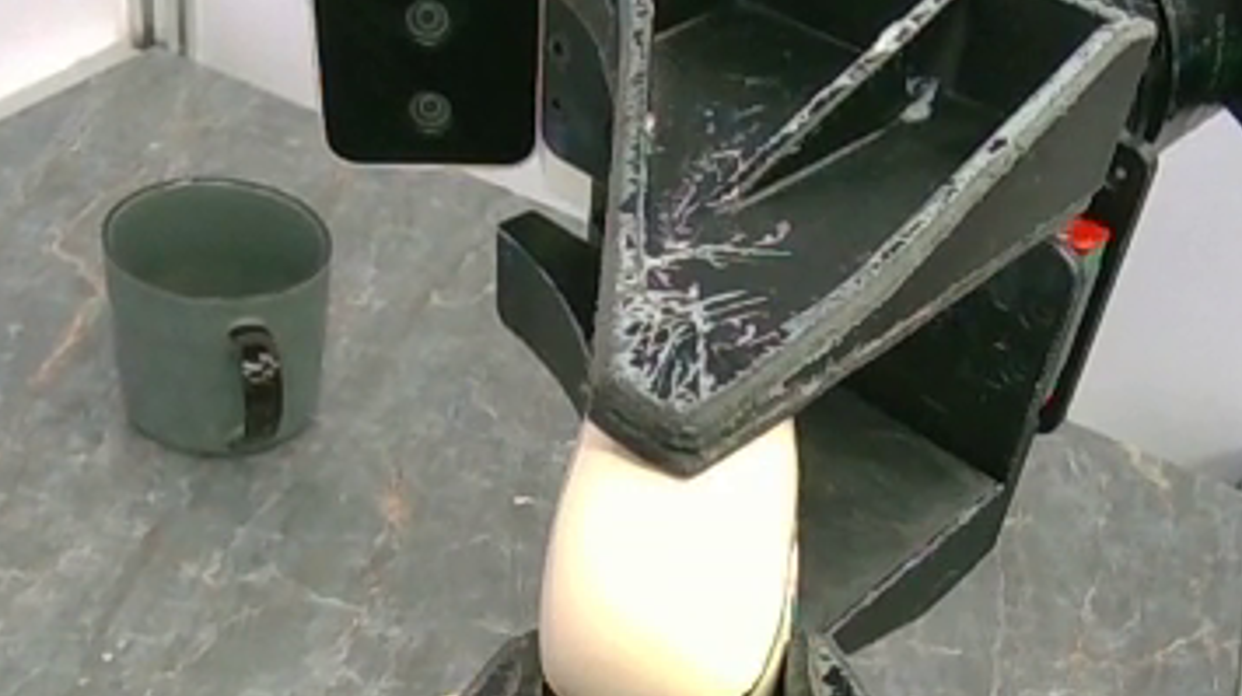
1. Can u tell how long the dark green mug at [218, 316] is
[A] 21 centimeters [B] 12 centimeters
[B]
2. How far should the jaws open to grab the dark green mug at [218, 316]?
[A] 5 centimeters [B] 8 centimeters [C] 22 centimeters [D] 14 centimeters
[B]
